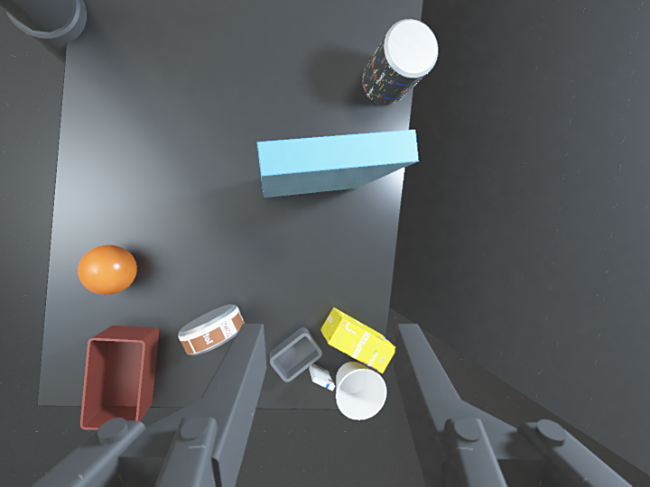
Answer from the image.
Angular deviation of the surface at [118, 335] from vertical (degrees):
1
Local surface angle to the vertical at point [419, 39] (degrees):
90
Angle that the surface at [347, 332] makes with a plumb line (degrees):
90
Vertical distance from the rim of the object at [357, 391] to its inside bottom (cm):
6
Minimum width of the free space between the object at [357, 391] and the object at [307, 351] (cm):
4
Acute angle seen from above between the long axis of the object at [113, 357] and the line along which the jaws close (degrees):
83
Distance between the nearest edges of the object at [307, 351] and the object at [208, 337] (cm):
7
